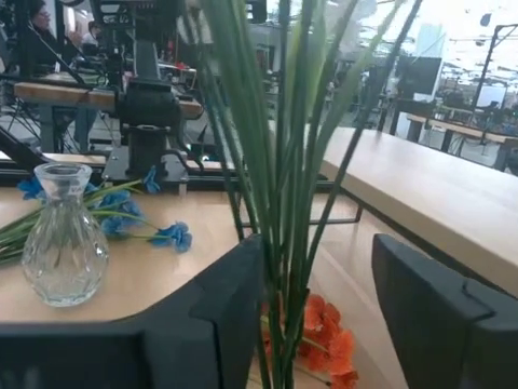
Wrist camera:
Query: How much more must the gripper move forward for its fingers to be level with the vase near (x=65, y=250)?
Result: ~14.4 centimeters
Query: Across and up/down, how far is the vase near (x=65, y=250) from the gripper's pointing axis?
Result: 18.8 centimeters to the left / 8.4 centimeters down
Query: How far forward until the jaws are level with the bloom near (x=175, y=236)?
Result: ~26.6 centimeters
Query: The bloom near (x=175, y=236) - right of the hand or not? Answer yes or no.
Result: no
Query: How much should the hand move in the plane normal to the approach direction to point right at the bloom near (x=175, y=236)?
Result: 14.4 centimeters to the left / 13.5 centimeters down
